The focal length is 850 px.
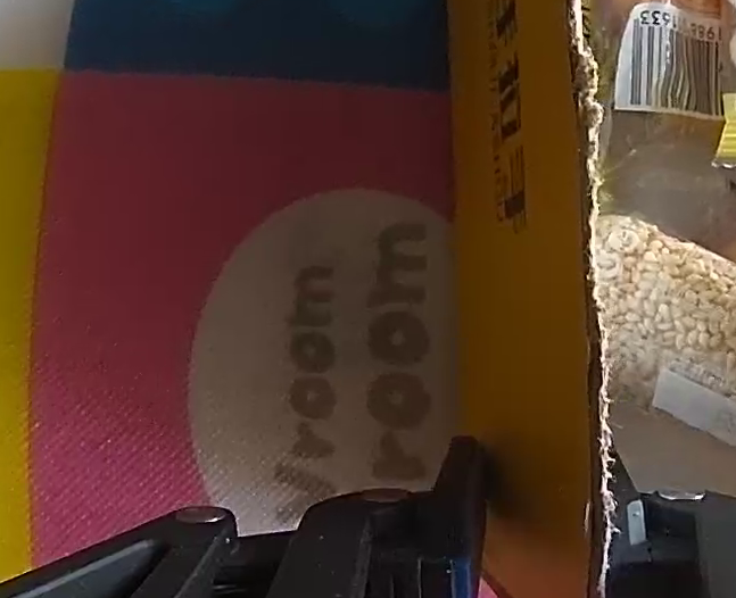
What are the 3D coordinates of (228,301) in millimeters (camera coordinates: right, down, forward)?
(-56, 1, 344)

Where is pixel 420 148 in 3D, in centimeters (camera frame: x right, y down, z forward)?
(2.1, -6.3, 36.0)

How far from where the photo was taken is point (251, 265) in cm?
34.7

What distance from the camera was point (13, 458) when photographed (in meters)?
0.327

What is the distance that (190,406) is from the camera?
13.28 inches

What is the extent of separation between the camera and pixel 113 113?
13.73 inches

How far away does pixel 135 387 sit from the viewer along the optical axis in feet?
1.102

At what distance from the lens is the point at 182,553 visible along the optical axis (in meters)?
0.091

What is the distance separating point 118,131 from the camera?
0.348 meters

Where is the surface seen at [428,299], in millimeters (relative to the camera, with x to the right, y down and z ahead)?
(25, 0, 352)

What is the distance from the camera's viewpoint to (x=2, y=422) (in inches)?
12.92

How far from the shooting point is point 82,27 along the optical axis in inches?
13.85
